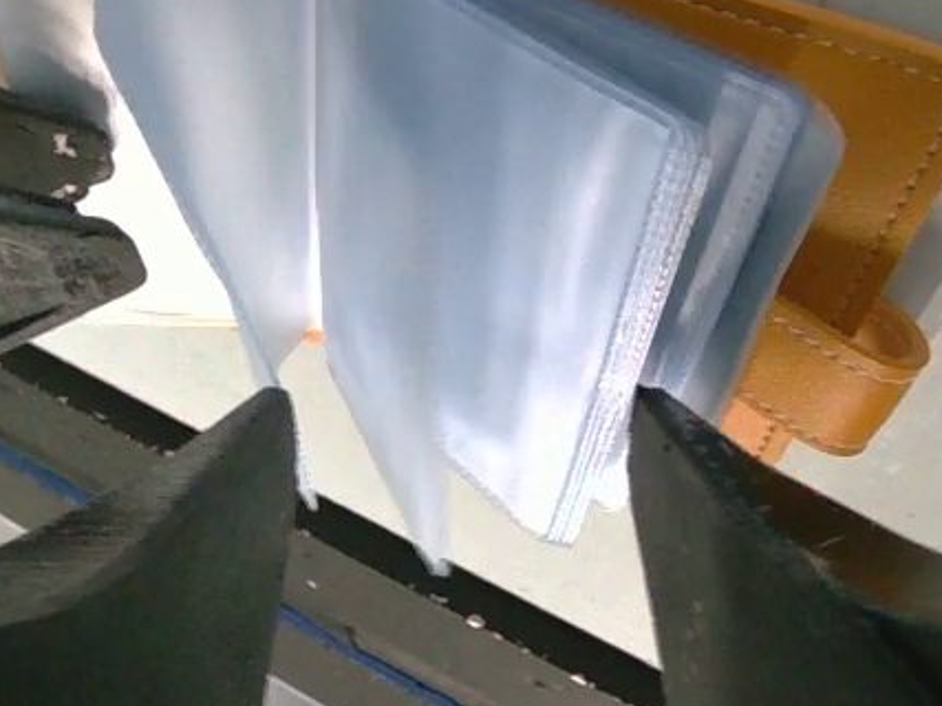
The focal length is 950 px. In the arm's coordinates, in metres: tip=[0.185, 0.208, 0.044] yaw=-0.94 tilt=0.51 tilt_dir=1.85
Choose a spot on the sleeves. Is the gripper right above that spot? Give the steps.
Sleeves: pixel (493, 206)
Going straight down, the gripper lands at: (476, 385)
Offset right in the image ~ 0.001 m
Offset up in the image ~ 0.035 m
Image right, in the arm's axes = (cos(yaw), sin(yaw)) = (cos(-0.94), sin(-0.94)) = (0.590, -0.808)
Image up, in the arm's axes = (-sin(yaw), cos(yaw)) = (0.808, 0.590)
Move = offset right * image right + offset up * image up = 0.001 * (0.590, -0.808) + 0.035 * (0.808, 0.590) = (0.029, 0.020) m
Goal = tip + move = (0.185, 0.208) + (0.029, 0.020) = (0.214, 0.228) m
Distance to move = sqrt(0.029**2 + 0.020**2) = 0.035 m
Lined up (within 0.02 m)? 0.035 >= 0.02, so no
